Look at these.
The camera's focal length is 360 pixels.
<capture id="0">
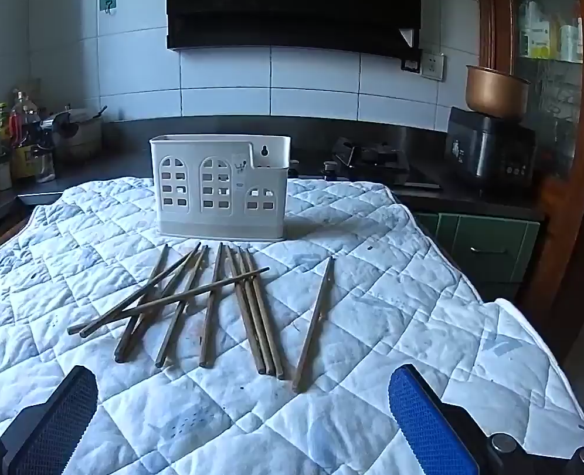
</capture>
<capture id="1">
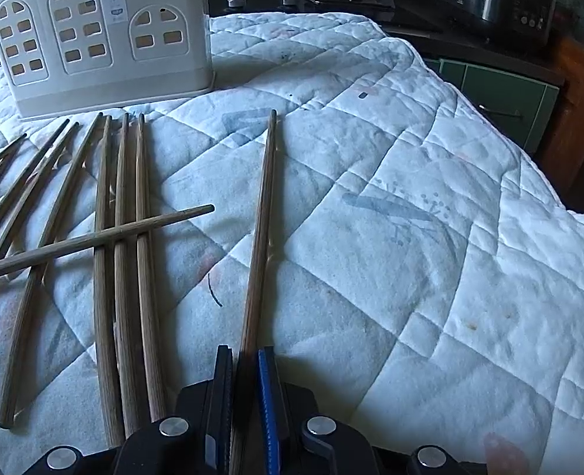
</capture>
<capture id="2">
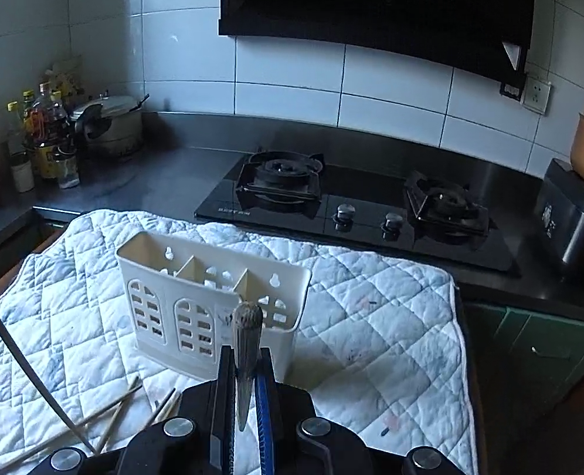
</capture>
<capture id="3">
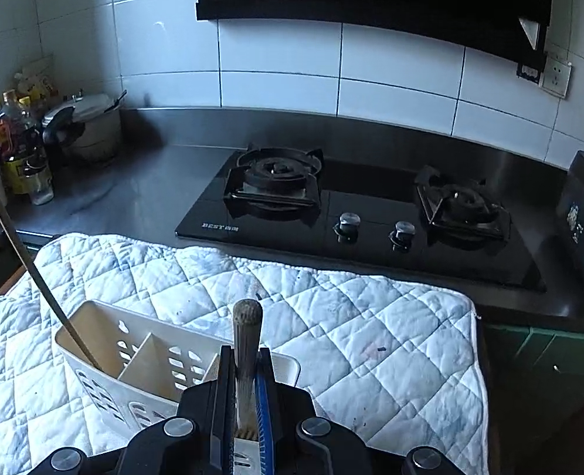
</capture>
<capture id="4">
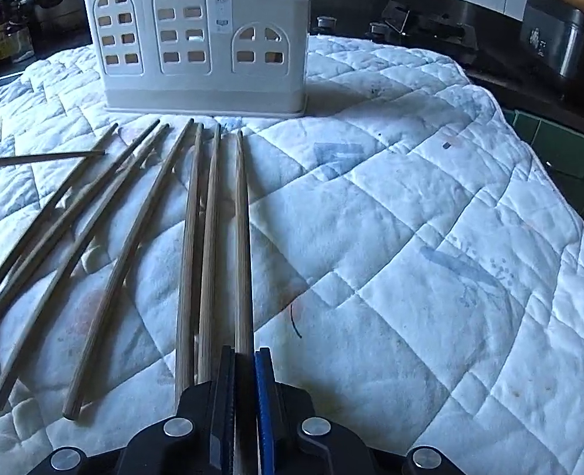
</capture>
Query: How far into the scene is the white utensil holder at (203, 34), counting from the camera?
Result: 0.246 metres
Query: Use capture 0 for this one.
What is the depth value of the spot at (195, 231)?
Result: 0.514 metres
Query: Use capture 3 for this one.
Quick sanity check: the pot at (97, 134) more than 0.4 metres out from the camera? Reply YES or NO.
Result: YES
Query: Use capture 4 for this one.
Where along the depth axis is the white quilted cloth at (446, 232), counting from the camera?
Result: 0.206 metres
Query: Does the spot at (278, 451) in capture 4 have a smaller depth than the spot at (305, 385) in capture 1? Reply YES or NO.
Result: YES
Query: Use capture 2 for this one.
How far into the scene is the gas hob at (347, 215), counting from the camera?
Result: 0.783 metres
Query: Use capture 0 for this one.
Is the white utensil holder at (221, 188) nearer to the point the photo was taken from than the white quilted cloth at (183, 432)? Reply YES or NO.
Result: NO
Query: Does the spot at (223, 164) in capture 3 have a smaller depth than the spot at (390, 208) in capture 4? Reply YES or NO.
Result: NO
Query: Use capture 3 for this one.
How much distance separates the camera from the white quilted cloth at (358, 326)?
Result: 0.466 metres
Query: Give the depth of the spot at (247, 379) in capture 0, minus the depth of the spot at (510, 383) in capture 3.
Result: -0.364 metres
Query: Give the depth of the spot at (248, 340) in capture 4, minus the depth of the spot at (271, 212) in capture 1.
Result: -0.041 metres
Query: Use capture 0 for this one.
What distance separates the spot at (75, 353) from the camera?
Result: 0.276 metres
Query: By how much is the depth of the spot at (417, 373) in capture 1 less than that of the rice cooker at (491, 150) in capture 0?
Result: 0.803 metres
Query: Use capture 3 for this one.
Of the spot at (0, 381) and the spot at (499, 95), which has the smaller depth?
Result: the spot at (0, 381)
